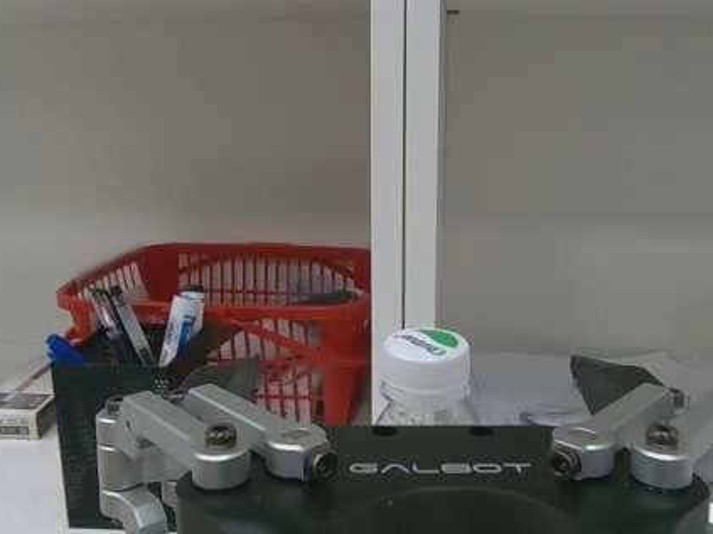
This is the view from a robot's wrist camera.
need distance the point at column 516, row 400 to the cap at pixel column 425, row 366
12.9 in.
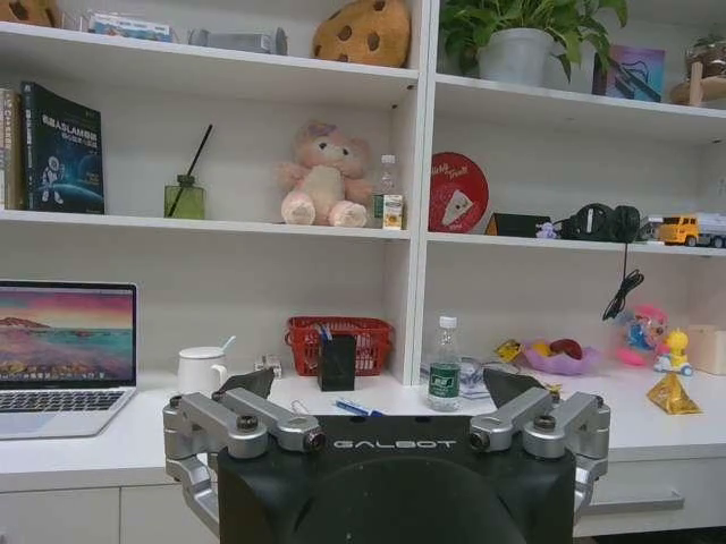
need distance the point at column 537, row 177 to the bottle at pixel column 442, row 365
28.4 in.
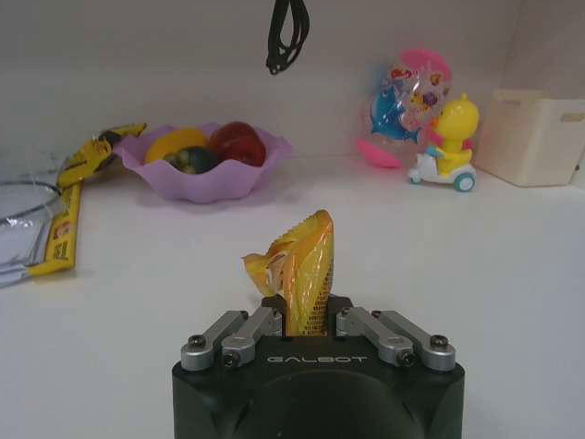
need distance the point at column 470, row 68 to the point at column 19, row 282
27.3 in.
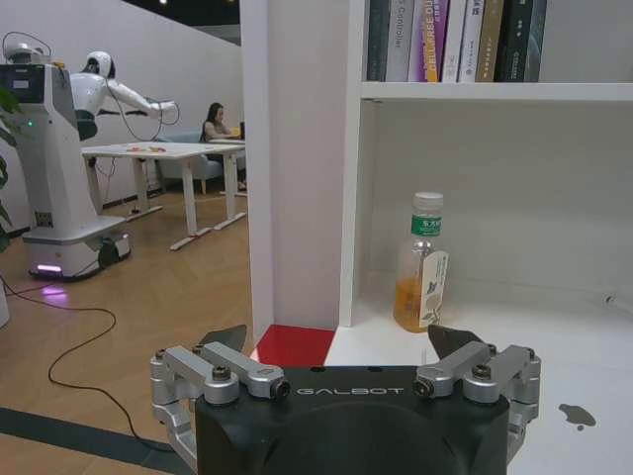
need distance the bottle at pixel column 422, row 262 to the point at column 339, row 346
6.4 in.
